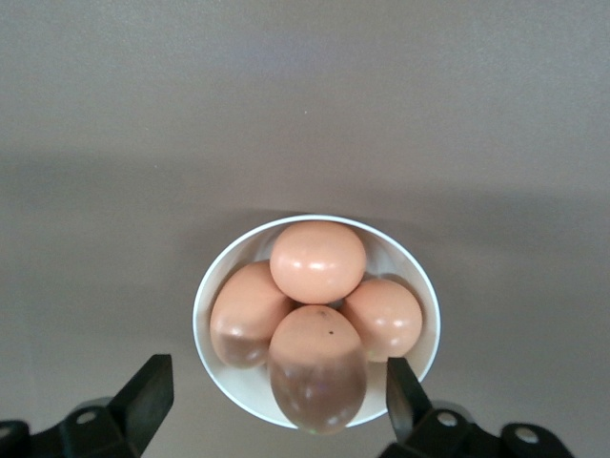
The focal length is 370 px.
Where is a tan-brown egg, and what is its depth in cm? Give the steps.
Position in the image: (382, 309)
Edge pixels: (364, 281), (406, 352)
Apparent size = sqrt((406 - 364)^2 + (352 - 281)^2) = 82 px
True size ≈ 3.9 cm
Depth = focal length * true size / apparent size = 370 * 3.9 / 82 = 17.6 cm
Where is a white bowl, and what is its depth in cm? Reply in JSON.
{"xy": [246, 386], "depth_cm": 19.5}
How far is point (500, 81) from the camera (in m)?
0.183
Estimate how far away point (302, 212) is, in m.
0.206
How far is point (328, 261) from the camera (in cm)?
16.6
